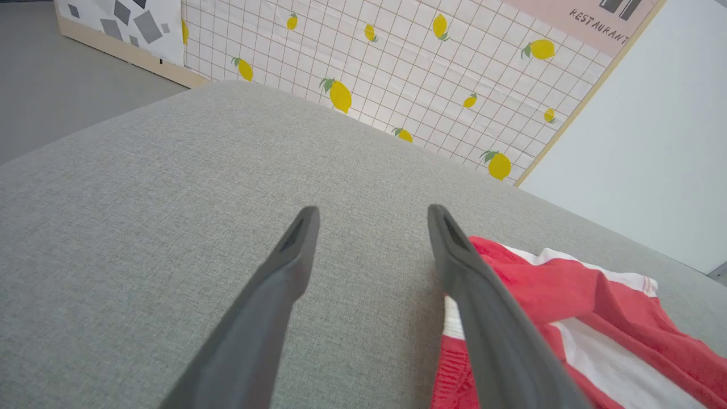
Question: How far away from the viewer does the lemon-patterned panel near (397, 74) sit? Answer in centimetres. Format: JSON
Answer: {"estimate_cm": 84.0}

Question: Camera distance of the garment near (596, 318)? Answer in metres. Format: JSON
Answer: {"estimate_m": 0.221}

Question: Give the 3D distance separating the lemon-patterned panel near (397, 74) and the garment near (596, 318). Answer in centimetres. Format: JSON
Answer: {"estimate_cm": 78.1}

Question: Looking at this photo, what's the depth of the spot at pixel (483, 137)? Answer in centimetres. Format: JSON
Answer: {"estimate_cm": 89.3}

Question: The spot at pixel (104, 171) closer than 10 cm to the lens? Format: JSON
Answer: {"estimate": false}

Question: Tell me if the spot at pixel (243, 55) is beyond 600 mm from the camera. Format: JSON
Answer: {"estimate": true}

